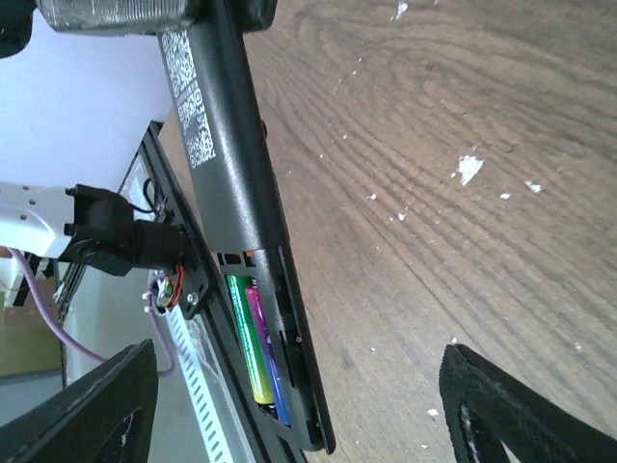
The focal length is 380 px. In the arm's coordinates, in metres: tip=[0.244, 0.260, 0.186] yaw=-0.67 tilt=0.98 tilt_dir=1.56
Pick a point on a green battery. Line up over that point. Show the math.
Green battery: pixel (238, 284)
Spot straight below the gripper: (515, 351)
Error right in the image ≈ -0.026 m
Error up in the image ≈ 0.023 m
Image right, in the arm's axes = (cos(yaw), sin(yaw)) = (cos(-0.67), sin(-0.67)) = (0.784, -0.621)
Image up, in the arm's axes = (-sin(yaw), cos(yaw)) = (0.621, 0.784)
Move = error right × image right + error up × image up = -0.026 × (0.784, -0.621) + 0.023 × (0.621, 0.784) = (-0.006, 0.034) m
New position = tip + move = (0.244, 0.260) + (-0.006, 0.034) = (0.238, 0.294) m
Distance to move = √((-0.006)² + 0.034²) = 0.035 m
Lined up before moving (within 0.02 m)? 0.035 ≥ 0.02, so no
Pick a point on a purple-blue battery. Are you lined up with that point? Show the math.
Purple-blue battery: pixel (254, 299)
Spot straight below the gripper: (515, 351)
Error right in the image ≈ -0.019 m
Error up in the image ≈ 0.018 m
Image right, in the arm's axes = (cos(yaw), sin(yaw)) = (cos(-0.67), sin(-0.67)) = (0.784, -0.621)
Image up, in the arm's axes = (-sin(yaw), cos(yaw)) = (0.621, 0.784)
Move = error right × image right + error up × image up = -0.019 × (0.784, -0.621) + 0.018 × (0.621, 0.784) = (-0.004, 0.026) m
New position = tip + move = (0.244, 0.260) + (-0.004, 0.026) = (0.240, 0.286) m
Distance to move = √((-0.004)² + 0.026²) = 0.026 m
Lined up (within 0.02 m)? 0.026 ≥ 0.02, so no
